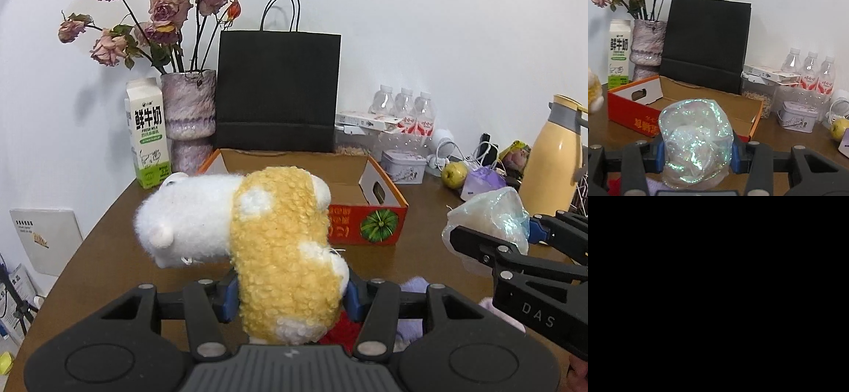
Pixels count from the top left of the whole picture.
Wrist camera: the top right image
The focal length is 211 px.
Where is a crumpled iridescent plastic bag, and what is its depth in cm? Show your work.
Pixel: (696, 134)
Opposite edges: (663, 146), (733, 142)
Span in the image = √((733 − 663)² + (146 − 142)²) = 70 px
True span ≈ 3.8 cm
Distance from the camera = focal length × true span ÷ span in the image = 211 × 3.8 ÷ 70 = 11.5 cm
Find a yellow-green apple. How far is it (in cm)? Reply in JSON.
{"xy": [840, 127], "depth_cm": 46.8}
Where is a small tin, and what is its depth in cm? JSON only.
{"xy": [797, 120], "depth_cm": 54.0}
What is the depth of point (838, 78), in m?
0.600
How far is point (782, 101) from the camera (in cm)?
62.3
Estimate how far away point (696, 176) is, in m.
0.103
